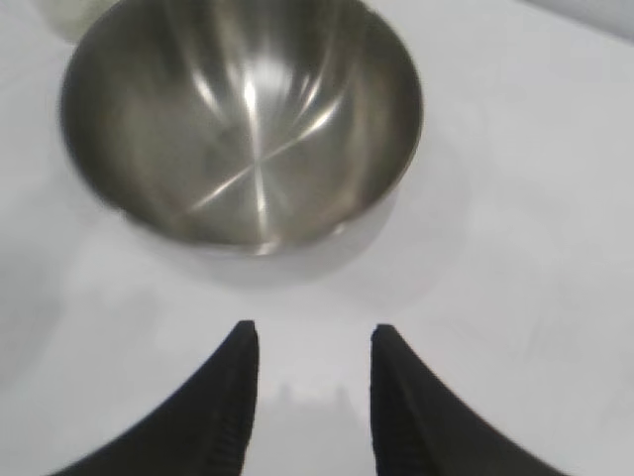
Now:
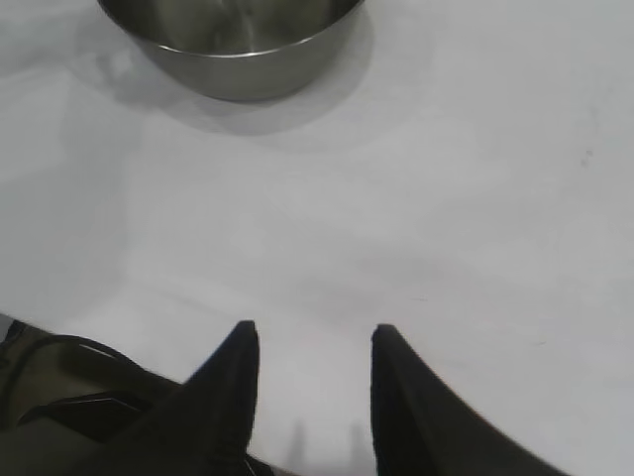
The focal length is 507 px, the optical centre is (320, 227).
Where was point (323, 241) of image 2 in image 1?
[339, 326]
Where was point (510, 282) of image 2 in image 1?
[551, 395]
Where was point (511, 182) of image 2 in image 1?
[567, 265]
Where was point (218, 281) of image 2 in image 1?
hidden
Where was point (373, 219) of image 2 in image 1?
[399, 302]
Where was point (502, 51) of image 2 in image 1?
[576, 80]
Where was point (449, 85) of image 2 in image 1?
[504, 126]
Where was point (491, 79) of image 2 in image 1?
[558, 121]
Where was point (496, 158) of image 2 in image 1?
[552, 230]
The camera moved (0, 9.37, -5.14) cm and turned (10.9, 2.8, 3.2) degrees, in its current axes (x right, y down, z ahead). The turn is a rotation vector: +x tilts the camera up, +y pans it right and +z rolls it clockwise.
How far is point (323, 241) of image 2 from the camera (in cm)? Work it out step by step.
Same point in image 1: (339, 326)
Lens distortion: small
Without the rotation = (339, 326) rotated by (-10.9, -2.8, -3.2) degrees = (323, 431)
Shift in y = 431 - 241 = 190 px
Pixels from centre = 431 - 227 = 204 px
Depth = (focal length × move down - pixels from centre × move ahead) / shift = (507 × 9.37 - 204 × (-5.14)) / 190 = (4750.59 - (-1048.56)) / 190 = 5799.15 / 190 = 30.5 cm
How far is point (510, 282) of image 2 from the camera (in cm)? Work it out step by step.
Same point in image 1: (551, 395)
Lens distortion: small
Without the rotation = (551, 395) rotated by (-10.9, -2.8, -3.2) degrees = (552, 491)
Shift in y = 491 - 282 = 209 px
Pixels from centre = 491 - 227 = 264 px
Depth = (focal length × move down - pixels from centre × move ahead) / shift = (507 × 9.37 - 264 × (-5.14)) / 209 = (4750.59 - (-1356.96)) / 209 = 6107.55 / 209 = 29.2 cm
